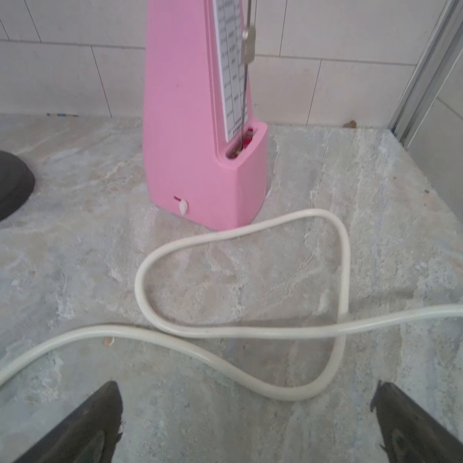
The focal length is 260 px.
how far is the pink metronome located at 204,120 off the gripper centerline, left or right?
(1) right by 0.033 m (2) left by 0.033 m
(2) left by 0.033 m
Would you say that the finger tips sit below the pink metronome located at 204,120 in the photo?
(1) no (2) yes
(2) yes
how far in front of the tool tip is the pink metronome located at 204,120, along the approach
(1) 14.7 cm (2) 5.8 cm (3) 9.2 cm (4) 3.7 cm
(1) 14.7 cm
